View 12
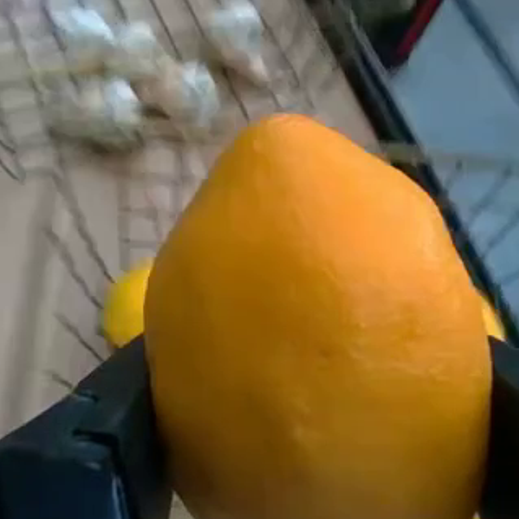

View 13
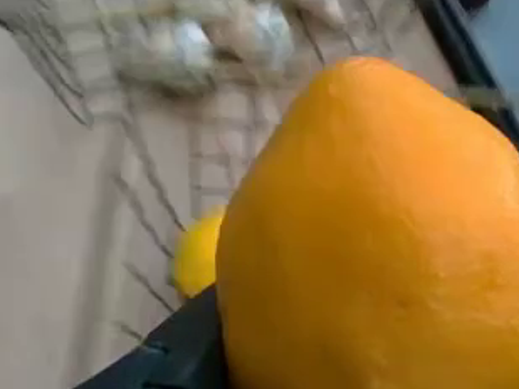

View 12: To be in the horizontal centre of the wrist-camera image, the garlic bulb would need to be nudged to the right.
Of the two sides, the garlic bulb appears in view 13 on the left.
